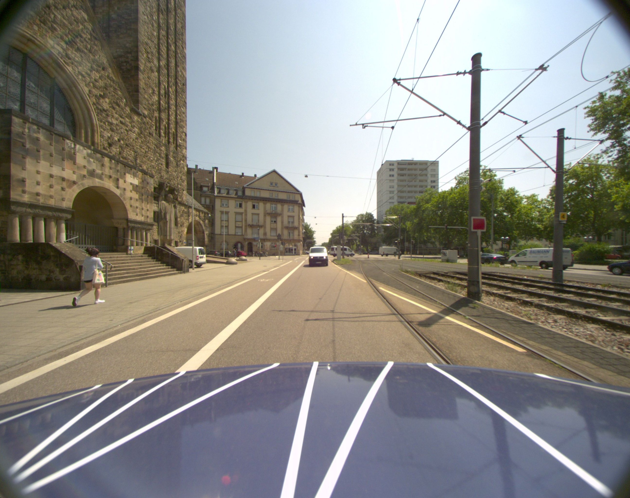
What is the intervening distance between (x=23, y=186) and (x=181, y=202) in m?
16.8

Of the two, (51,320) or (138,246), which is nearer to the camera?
(51,320)

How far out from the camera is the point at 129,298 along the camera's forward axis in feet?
26.1

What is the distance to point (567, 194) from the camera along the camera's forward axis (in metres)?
52.4

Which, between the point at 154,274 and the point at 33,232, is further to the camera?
the point at 154,274

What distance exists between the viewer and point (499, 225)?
52604 millimetres

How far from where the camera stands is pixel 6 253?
27.3 ft

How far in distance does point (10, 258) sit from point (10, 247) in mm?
437

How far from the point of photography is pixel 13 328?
4.94 metres

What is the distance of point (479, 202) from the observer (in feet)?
156

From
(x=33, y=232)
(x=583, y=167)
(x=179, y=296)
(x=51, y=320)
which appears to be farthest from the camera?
(x=583, y=167)

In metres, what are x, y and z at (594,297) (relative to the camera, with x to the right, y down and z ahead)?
(9.24, 1.53, 7.35)

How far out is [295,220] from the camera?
213 ft

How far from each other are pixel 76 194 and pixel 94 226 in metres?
5.05

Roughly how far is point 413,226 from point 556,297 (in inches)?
2163

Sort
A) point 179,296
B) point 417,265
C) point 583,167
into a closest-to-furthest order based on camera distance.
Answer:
1. point 179,296
2. point 417,265
3. point 583,167

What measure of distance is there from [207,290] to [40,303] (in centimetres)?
483

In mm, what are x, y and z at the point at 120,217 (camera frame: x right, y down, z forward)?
(-11943, -2079, 13480)

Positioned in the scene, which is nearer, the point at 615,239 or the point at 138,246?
the point at 138,246

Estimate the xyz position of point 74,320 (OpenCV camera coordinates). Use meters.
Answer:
(-5.92, 1.69, 5.41)

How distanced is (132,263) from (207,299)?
26.9ft

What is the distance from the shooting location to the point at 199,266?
66.0 feet

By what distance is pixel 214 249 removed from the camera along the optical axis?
5591 cm
